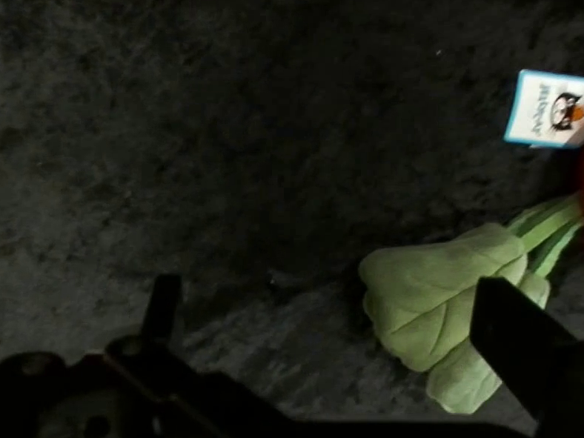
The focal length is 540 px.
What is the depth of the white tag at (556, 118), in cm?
25.9
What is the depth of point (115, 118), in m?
0.235
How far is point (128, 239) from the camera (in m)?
0.252
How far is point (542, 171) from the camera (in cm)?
27.5
